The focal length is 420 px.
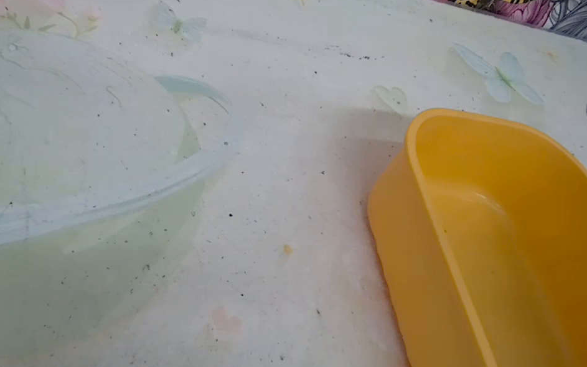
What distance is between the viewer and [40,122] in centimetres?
22.9

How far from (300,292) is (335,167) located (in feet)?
0.330

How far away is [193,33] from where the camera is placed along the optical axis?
325 millimetres

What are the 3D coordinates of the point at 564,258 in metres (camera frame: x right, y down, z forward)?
(0.192, 0.051, 0.318)

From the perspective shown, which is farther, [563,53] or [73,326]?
[563,53]

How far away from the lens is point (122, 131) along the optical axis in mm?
249

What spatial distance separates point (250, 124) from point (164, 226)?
10.1 centimetres

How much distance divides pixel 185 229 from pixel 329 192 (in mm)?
107

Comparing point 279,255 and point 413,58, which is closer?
point 279,255

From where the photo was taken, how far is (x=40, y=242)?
0.642 feet

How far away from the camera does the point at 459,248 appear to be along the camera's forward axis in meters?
0.315

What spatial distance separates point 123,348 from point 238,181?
0.381 ft

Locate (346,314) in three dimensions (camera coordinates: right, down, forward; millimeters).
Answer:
(30, 72, 248)

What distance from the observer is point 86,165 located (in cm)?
22.8

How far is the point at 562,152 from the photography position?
1.046 feet

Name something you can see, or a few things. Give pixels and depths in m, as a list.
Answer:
- table (187, 289): 0.215 m

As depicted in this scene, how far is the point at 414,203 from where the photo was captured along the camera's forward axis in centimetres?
23.7

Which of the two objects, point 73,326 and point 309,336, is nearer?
point 73,326
